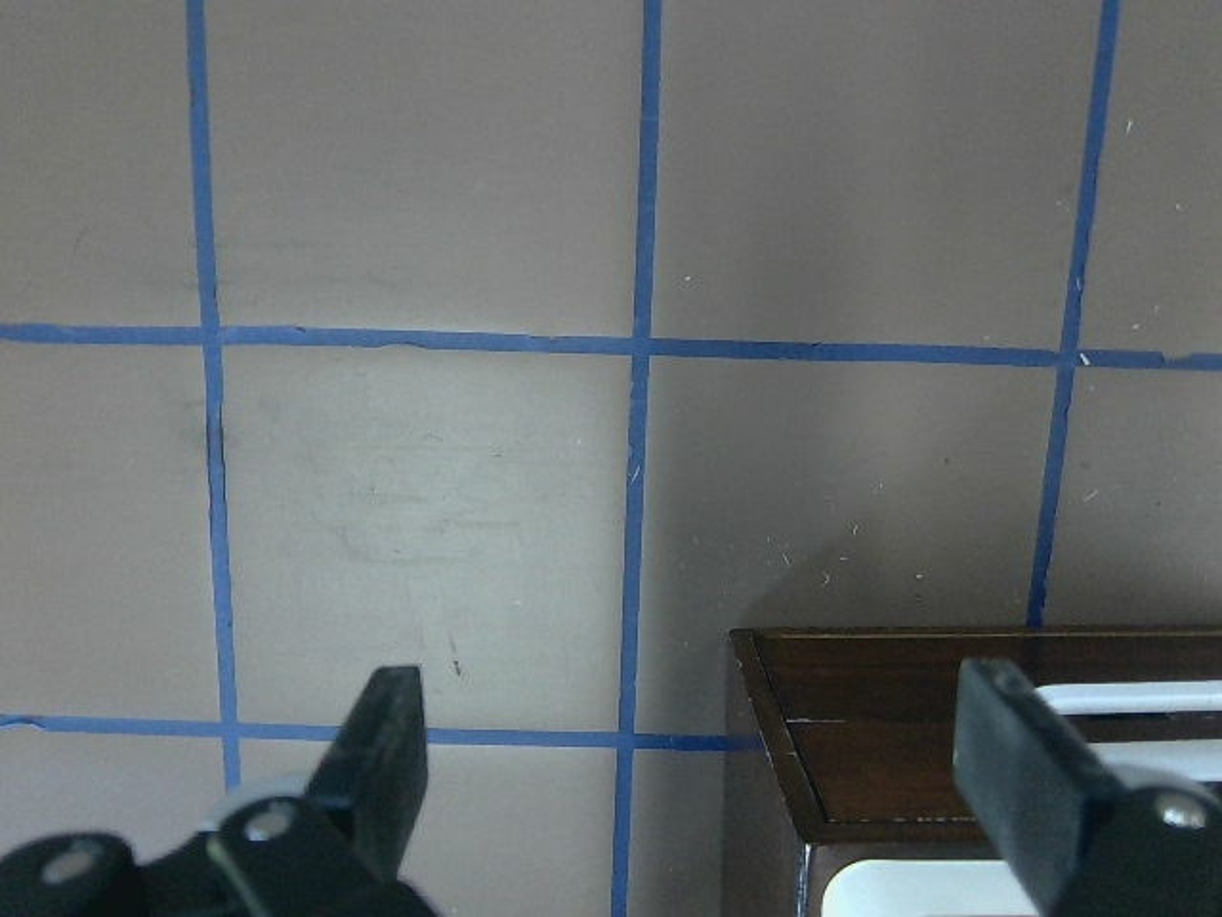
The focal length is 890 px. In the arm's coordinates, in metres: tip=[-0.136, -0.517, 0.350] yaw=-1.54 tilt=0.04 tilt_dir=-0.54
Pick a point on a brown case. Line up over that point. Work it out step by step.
Brown case: pixel (898, 707)
Spot straight below the gripper: (646, 420)
Offset right in the image ≈ 0.114 m
Offset up in the image ≈ -0.126 m
Image right, in the arm's axes = (cos(yaw), sin(yaw)) = (cos(-1.54), sin(-1.54)) = (0.031, -1.000)
Image up, in the arm's axes = (-sin(yaw), cos(yaw)) = (1.000, 0.031)
Move = offset right × image right + offset up × image up = 0.114 × (0.031, -1.000) + (-0.126) × (1.000, 0.031) = (-0.122, -0.118) m
Goal = tip + move = (-0.136, -0.517) + (-0.122, -0.118) = (-0.258, -0.635) m
Length of the move = √((-0.122)² + (-0.118)²) = 0.170 m
Lined up already (within 0.02 m)? 0.170 ≥ 0.02, so no
